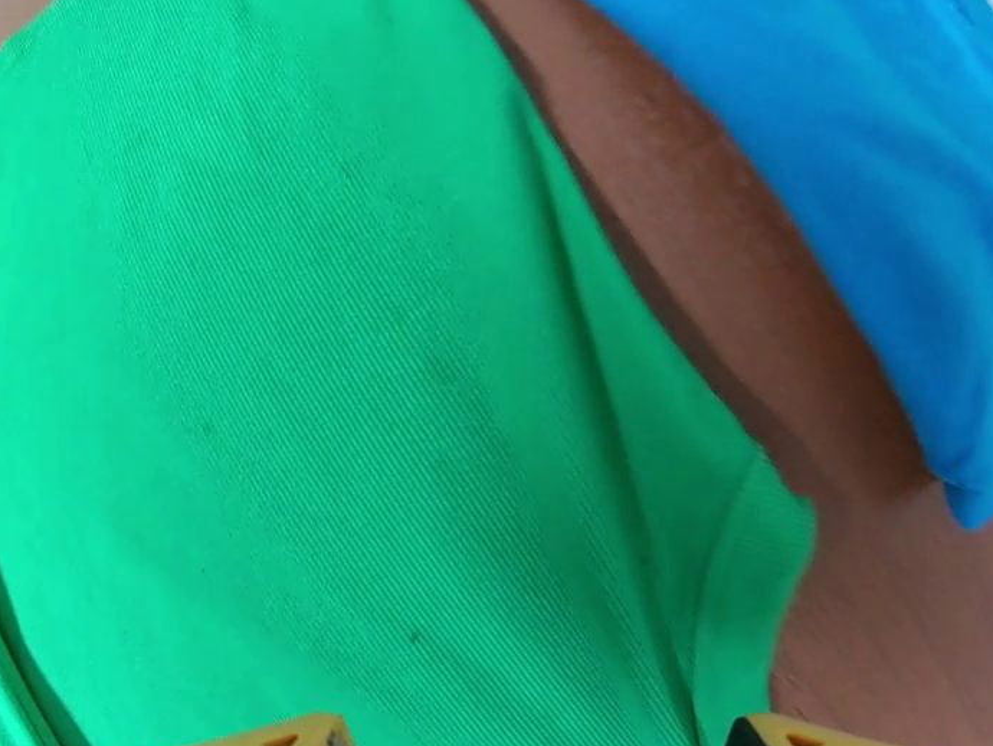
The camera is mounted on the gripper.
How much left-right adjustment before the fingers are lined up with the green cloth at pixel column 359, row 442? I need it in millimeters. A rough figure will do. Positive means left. 52
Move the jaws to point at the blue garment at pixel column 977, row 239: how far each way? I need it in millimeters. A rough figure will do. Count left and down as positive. [-117, -73]
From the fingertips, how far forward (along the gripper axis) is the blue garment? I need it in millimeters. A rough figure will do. 84
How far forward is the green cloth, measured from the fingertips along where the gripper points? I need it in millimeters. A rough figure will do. 73
